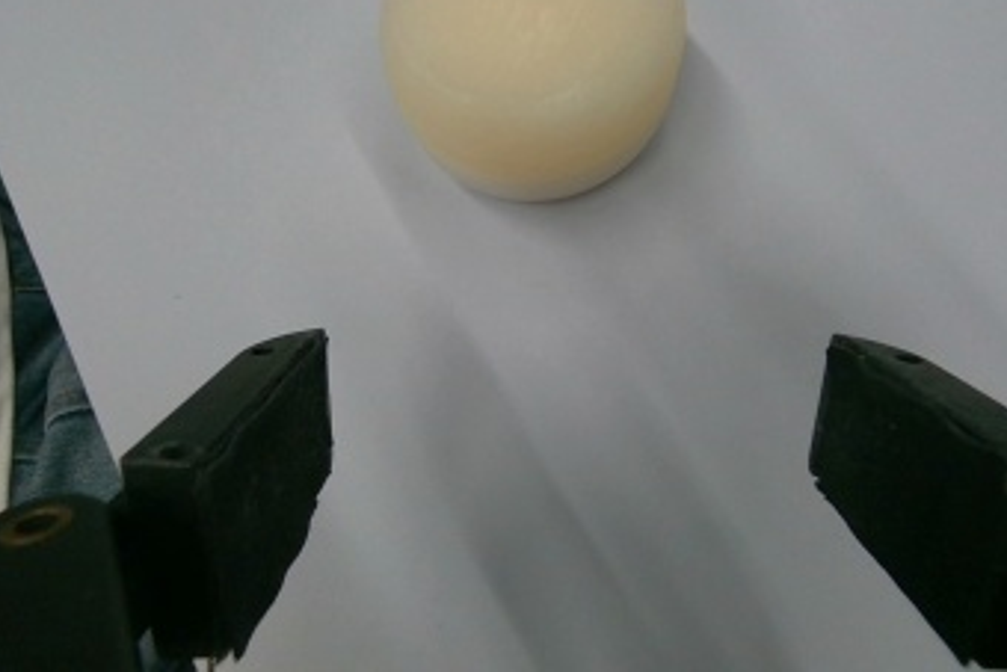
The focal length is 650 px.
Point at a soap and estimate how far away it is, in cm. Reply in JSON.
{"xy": [534, 45], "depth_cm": 12.1}
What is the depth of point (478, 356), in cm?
14.8
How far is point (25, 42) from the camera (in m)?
0.182
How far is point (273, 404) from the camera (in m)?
0.075
